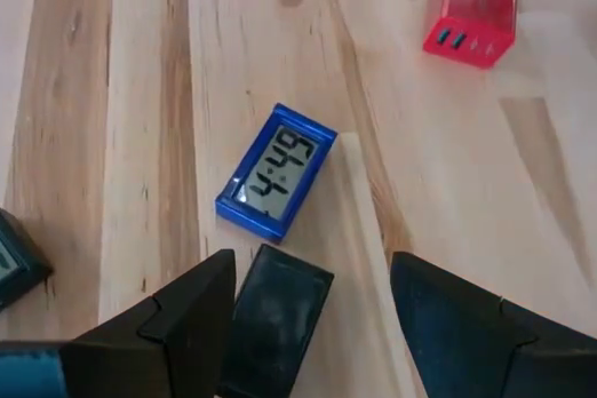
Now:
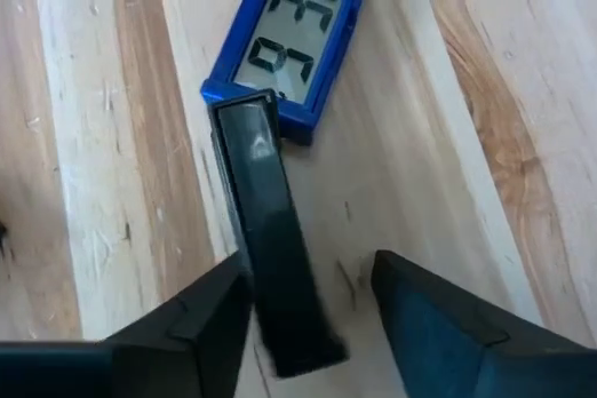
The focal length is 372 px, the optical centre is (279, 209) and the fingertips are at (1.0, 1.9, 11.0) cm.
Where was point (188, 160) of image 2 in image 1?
[195, 242]
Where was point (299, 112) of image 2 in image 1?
[275, 226]
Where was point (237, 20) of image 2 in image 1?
[244, 159]
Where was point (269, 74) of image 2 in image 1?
[259, 197]
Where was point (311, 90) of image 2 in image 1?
[285, 212]
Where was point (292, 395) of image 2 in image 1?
out of view
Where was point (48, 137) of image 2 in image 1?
[97, 210]
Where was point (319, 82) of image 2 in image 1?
[290, 207]
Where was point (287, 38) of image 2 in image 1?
[274, 176]
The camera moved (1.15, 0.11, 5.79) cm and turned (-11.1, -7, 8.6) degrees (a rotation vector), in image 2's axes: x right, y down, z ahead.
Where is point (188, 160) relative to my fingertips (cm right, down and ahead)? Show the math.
Same point in image 1: (195, 242)
Lens distortion: small
Corrected for the turn = (195, 242) rotated by (11.1, 7, -8.6) degrees = (242, 179)
Disparity in x = 242 - 188 = 54 px
Pixels from centre = 242 - 279 = -37 px
Depth = (focal length * move right - pixels from centre * move ahead) / disparity = (372 * 1.15 - (-37) * 5.79) / 54 = (427.8 - (-214.23)) / 54 = 642.03 / 54 = 11.9 cm
Right of the camera = (x - centre x) * depth / focal length = (188 - 279) * 11.9 / 372 = -2.9 cm
Down from the camera = (y - centre y) * depth / focal length = (160 - 209) * 11.9 / 372 = -1.6 cm
From the fingertips = (right, down, depth) - fingertips = (-2.9, -1.6, 11.9) - (1.0, 1.9, 11.0) = (-3.9, -3.5, 0.9) cm
Would the fingertips close on that exact spot? no
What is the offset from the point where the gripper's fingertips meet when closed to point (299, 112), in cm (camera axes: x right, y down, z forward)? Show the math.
Same point in image 1: (275, 226)
Lens distortion: small
Corrected for the turn = (275, 226) rotated by (11.1, 7, -8.6) degrees = (318, 151)
Disparity in y = 151 - 112 = 39 px
Pixels from centre = 151 - 209 = -58 px
Depth = (focal length * move down - pixels from centre * move ahead) / disparity = (372 * 0.11 - (-58) * 5.79) / 39 = (40.92 - (-335.82)) / 39 = 376.74 / 39 = 9.7 cm
Right of the camera = (x - centre x) * depth / focal length = (299 - 279) * 9.7 / 372 = 0.5 cm
Down from the camera = (y - centre y) * depth / focal length = (112 - 209) * 9.7 / 372 = -2.5 cm
From the fingertips = (right, down, depth) - fingertips = (0.5, -2.5, 9.7) - (1.0, 1.9, 11.0) = (-0.5, -4.4, -1.3) cm
Would the fingertips close on that exact spot? no
